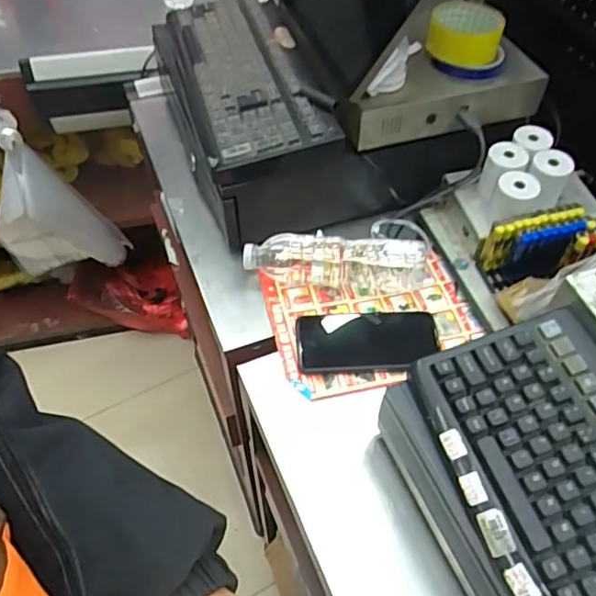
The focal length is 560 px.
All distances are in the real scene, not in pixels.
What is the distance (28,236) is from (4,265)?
387mm

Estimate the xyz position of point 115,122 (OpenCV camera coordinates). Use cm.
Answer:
(-36.6, -35.1, 113.2)

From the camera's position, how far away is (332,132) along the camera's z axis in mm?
647

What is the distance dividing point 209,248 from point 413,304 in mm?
277

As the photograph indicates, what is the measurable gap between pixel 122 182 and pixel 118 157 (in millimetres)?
63

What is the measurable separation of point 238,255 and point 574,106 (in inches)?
20.47

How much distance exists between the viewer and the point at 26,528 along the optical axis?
272 millimetres

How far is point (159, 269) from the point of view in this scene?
1.565 m

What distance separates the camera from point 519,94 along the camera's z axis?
675mm

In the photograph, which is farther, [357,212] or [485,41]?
[357,212]

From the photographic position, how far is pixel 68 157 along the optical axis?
1.388 m

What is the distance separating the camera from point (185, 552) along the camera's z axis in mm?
328

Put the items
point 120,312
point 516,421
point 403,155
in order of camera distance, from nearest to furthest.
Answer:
1. point 516,421
2. point 403,155
3. point 120,312

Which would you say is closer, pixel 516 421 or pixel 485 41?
pixel 516 421

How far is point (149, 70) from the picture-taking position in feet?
3.399

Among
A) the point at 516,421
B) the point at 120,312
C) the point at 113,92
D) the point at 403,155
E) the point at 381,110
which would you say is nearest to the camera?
the point at 516,421

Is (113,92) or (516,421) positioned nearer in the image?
(516,421)

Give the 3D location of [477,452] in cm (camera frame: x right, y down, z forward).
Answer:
(14.4, 12.4, 44.3)

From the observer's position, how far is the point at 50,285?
5.477ft

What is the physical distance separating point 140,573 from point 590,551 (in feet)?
1.009

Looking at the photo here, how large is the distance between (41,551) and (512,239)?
1.840 feet

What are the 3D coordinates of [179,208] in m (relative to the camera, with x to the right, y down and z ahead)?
(-0.166, -0.126, 0.788)

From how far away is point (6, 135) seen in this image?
1099 millimetres
